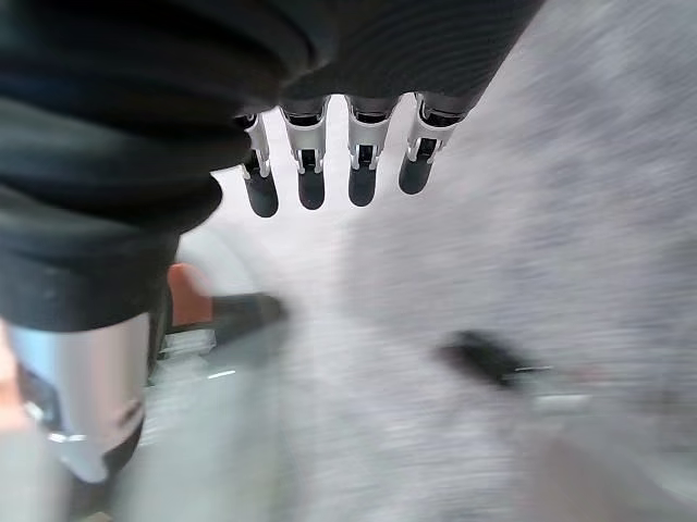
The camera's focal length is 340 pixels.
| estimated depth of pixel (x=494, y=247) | 63cm |
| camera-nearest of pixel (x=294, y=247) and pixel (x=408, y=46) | pixel (x=408, y=46) |
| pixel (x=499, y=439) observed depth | 57cm |
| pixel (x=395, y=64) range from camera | 8cm |
